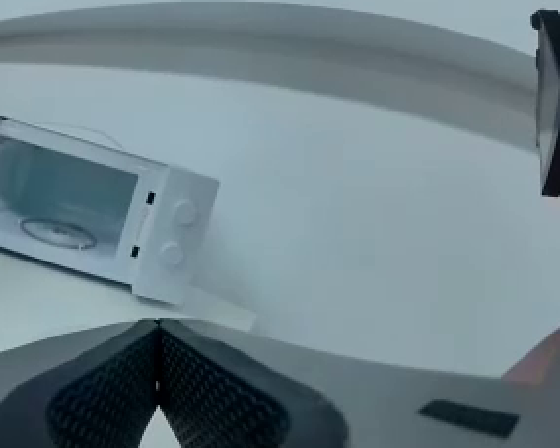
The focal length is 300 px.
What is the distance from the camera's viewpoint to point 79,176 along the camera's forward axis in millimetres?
635

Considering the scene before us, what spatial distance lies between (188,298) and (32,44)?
135.5 cm

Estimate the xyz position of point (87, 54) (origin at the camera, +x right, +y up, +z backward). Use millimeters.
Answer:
(-689, 653, -845)

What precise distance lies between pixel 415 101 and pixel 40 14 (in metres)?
1.31

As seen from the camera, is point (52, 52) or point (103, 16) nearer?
point (103, 16)

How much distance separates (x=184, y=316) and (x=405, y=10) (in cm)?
79.9

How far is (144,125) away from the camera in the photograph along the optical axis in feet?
2.73

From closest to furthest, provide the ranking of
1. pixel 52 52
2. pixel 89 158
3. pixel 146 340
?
pixel 146 340 → pixel 89 158 → pixel 52 52

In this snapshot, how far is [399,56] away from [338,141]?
29.1 centimetres

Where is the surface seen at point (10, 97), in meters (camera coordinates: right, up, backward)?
(-1.183, 0.568, -0.887)

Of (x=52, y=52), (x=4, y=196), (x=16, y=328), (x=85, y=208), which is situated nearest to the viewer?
(x=16, y=328)

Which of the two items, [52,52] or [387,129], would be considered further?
[52,52]

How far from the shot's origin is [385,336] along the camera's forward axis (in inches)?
31.17

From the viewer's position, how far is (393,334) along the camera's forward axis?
79.1 centimetres

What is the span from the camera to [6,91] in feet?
2.91

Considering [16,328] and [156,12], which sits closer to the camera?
[16,328]

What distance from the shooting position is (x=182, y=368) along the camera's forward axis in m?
0.09

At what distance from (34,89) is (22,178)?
69.4 centimetres

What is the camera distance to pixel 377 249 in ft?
2.59

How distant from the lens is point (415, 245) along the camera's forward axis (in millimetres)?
782

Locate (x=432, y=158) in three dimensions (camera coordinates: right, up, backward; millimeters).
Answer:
(392, 150, -772)

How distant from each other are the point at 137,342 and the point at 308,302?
745mm

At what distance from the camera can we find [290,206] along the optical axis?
0.81m
